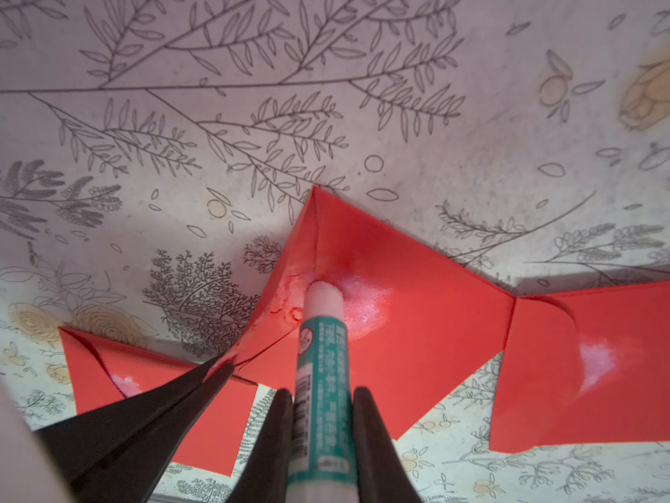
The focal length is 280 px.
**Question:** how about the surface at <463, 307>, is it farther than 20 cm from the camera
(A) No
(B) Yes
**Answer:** (A)

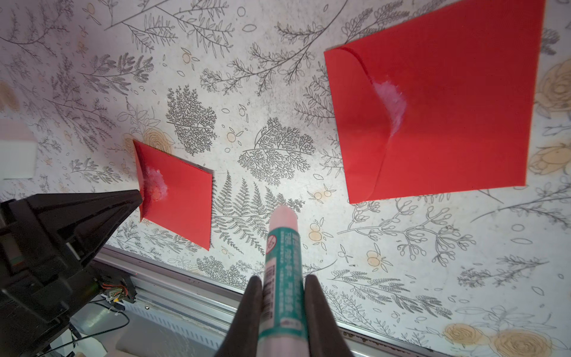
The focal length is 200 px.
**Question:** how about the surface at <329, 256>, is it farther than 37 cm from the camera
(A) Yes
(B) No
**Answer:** (B)

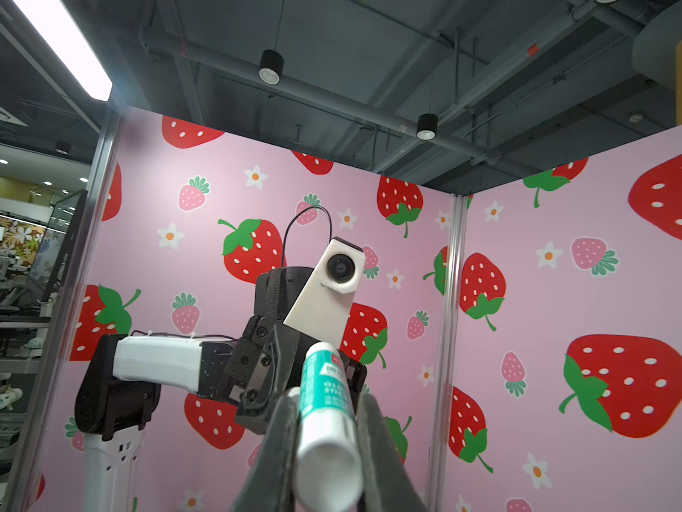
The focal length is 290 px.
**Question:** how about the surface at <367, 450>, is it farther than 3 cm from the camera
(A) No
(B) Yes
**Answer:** (B)

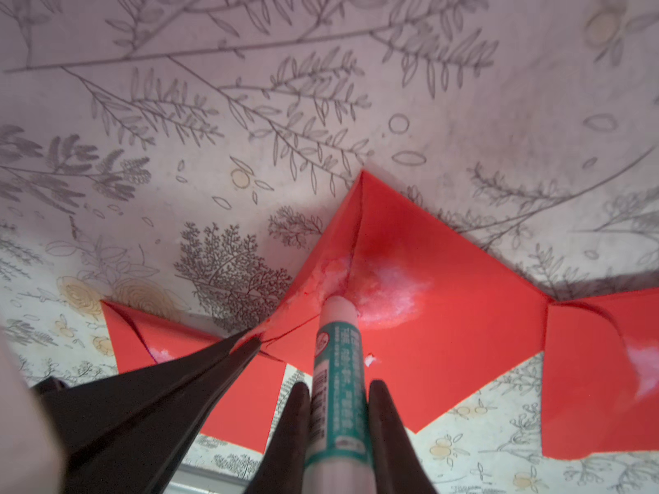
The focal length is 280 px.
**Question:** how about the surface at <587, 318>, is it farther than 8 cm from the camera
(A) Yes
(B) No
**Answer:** (A)

